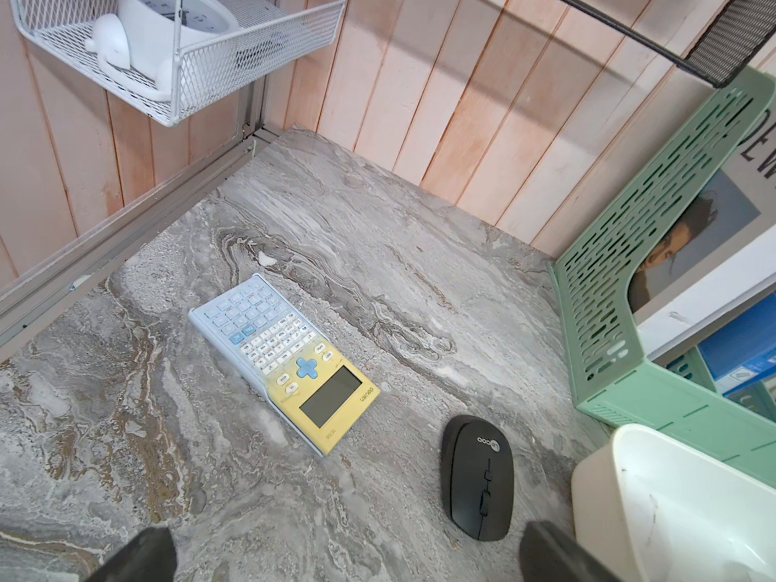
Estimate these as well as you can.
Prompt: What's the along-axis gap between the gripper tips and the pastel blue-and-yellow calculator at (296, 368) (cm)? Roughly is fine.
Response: The pastel blue-and-yellow calculator at (296, 368): 20 cm.

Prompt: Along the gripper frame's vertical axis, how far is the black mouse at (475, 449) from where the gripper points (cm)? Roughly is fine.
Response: The up/down move of the end effector in its own frame that lines it up with the black mouse at (475, 449) is 13 cm down.

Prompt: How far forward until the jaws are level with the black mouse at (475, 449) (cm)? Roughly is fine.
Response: 16 cm or so.

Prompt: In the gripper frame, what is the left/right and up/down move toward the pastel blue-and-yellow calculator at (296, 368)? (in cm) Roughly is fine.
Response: It's 4 cm left and 8 cm down in the gripper's frame.

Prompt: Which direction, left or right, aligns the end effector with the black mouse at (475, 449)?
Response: Right, I think.

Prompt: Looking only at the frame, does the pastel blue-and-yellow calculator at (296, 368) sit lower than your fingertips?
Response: No.

